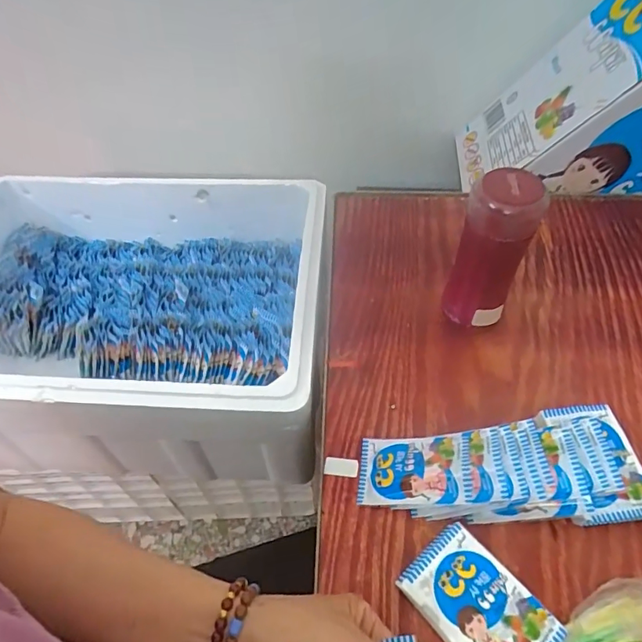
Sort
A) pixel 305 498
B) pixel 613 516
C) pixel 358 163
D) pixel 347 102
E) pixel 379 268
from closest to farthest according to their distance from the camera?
pixel 613 516 → pixel 379 268 → pixel 347 102 → pixel 305 498 → pixel 358 163

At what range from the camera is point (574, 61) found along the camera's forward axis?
0.675 m

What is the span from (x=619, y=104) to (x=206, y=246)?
645mm

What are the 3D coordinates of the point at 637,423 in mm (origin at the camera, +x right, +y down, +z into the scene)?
(322, 104, 462)

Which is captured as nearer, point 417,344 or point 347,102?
point 417,344

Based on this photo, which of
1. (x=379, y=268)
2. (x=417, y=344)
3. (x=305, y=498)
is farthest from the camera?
(x=305, y=498)

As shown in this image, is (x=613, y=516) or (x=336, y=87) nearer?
(x=613, y=516)

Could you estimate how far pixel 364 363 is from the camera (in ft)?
1.709

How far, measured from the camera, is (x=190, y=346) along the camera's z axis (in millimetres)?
669

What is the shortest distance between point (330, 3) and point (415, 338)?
355mm

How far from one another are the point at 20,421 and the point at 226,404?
25.6 cm

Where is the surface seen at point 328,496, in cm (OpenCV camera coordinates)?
(0.7, 16.6, 43.2)

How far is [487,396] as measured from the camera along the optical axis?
1.602 feet

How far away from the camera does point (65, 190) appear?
0.762 m

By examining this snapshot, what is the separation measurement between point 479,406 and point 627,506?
150 millimetres

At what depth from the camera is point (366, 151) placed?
1.038 m

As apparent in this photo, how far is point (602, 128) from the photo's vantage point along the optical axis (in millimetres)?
621

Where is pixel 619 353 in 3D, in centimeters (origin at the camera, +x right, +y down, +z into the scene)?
(33.7, 3.6, 51.4)

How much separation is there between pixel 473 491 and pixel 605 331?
0.281 meters

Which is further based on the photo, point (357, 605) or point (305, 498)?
point (305, 498)

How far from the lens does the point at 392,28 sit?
0.621m

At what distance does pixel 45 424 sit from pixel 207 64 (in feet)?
1.464

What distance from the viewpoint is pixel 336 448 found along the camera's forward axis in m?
0.456
